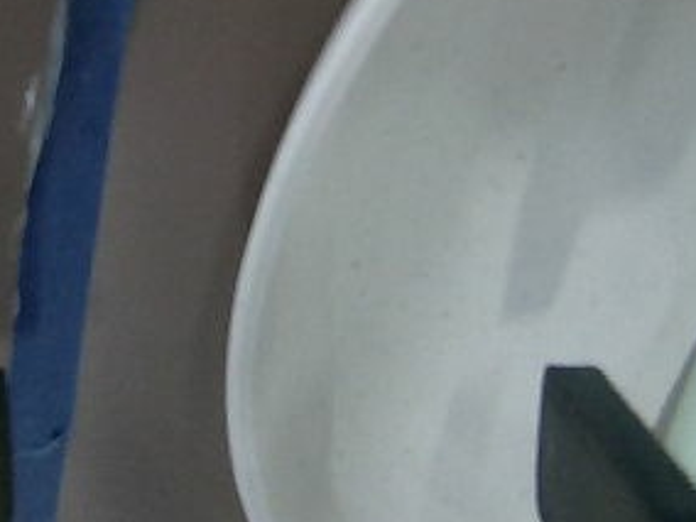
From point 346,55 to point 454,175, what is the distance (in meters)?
0.03

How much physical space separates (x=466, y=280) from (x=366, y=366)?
2.1cm

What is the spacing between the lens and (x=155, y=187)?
0.15 meters

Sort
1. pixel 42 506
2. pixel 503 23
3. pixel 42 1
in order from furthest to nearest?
pixel 42 506
pixel 503 23
pixel 42 1

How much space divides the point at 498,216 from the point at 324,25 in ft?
0.14

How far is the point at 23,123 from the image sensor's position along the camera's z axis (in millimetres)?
140

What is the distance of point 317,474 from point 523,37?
7.3 centimetres

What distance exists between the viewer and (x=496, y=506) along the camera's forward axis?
0.672ft

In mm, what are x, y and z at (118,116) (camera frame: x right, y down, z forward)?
(-29, -18, 144)

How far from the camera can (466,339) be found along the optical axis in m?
0.18

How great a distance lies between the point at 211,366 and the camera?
0.17 m

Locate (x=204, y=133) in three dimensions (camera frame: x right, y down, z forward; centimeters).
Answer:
(-1.9, -1.7, 14.9)

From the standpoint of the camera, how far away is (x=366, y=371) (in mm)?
183

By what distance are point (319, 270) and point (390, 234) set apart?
0.01m

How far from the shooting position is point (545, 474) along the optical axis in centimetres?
15.6

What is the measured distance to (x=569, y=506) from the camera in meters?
0.14

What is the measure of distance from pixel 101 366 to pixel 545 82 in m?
0.07

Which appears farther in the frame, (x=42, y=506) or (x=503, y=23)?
(x=42, y=506)

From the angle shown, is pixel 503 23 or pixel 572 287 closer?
pixel 503 23

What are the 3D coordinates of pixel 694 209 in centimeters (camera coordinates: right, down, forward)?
(5.2, -0.8, 18.3)

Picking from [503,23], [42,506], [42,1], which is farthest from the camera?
[42,506]

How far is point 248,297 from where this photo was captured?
15.1cm

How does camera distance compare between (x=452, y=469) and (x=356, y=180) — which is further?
(x=452, y=469)
